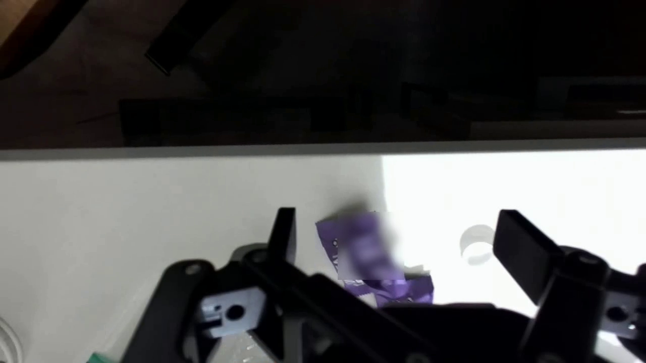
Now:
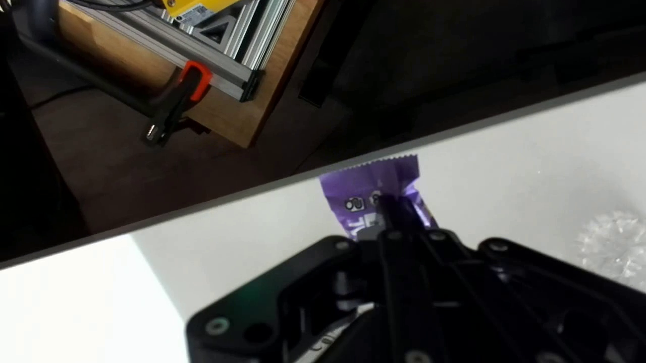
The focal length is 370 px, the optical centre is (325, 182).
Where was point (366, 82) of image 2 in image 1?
[231, 65]
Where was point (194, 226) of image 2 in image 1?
out of view
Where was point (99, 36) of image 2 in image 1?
out of view
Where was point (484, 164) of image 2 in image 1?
[163, 195]
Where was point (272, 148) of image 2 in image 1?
[111, 104]
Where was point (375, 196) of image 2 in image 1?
moved
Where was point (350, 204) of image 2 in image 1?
moved
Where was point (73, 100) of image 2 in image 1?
out of view
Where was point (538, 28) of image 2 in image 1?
[398, 68]
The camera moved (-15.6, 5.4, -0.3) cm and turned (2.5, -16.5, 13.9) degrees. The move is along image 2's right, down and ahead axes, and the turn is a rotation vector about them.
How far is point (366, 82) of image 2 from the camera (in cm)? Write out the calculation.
Same point in image 1: (231, 65)
Lens distortion: small
With the camera's turn undone = (231, 65) rotated by (-2.5, 16.5, -13.9) degrees = (317, 99)
Shift in x = 317 - 366 = -49 px
Pixels from centre = 317 - 325 = -8 px
Depth = (focal length · move right - pixels from centre · move ahead) / shift = (370 · (-15.6) - (-8) · (-0.3)) / (-49) = (-5772 - 2.4) / (-49) = -5774.4 / (-49) = 117.8 cm
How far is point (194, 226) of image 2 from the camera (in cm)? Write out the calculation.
Same point in image 1: out of view, so can't triangulate
Depth by eye ≈ 35.0 cm
